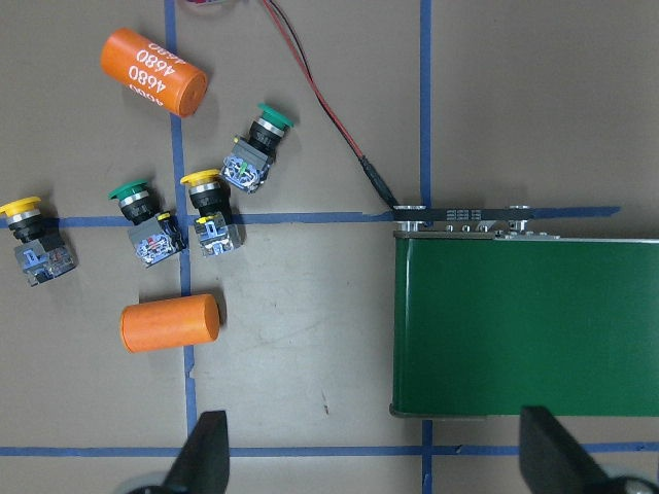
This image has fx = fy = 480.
Operator: In the photo, does the orange cylinder at pixel (140,64) appear to the left of the hand?
A) Yes
B) No
Robot: A) Yes
Operator: Looking through the gripper camera, what's the vertical distance between the gripper's aim line and the orange cylinder at pixel (140,64)?
A) 187 mm up
B) 187 mm down
Robot: A) 187 mm up
Operator: Does the TCP fall short of the orange cylinder at pixel (140,64) after 200 mm along its heading?
A) Yes
B) No
Robot: A) Yes
